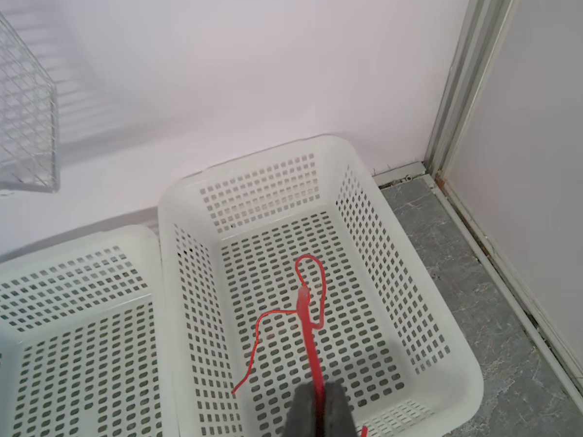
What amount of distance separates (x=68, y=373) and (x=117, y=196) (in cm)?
21.1

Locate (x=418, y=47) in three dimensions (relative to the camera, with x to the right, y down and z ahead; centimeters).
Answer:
(16.1, -20.2, 40.1)

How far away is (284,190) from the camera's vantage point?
1.588ft

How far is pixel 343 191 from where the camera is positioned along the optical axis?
0.465m

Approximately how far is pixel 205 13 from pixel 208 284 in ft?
0.931

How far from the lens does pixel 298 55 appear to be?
36.9 centimetres

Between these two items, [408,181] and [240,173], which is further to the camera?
[408,181]

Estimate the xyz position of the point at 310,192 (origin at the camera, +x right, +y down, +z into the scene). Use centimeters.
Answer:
(3.1, -3.7, 49.7)

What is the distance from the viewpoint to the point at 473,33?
0.381 metres

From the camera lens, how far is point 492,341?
0.388 metres

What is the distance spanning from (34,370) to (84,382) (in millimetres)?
71

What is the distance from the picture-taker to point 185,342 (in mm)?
329

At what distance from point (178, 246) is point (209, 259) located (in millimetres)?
73

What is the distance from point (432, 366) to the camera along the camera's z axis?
33.3 centimetres

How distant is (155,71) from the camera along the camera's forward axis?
0.342 m

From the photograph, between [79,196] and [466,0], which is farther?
[79,196]

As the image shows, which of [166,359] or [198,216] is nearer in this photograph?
[166,359]
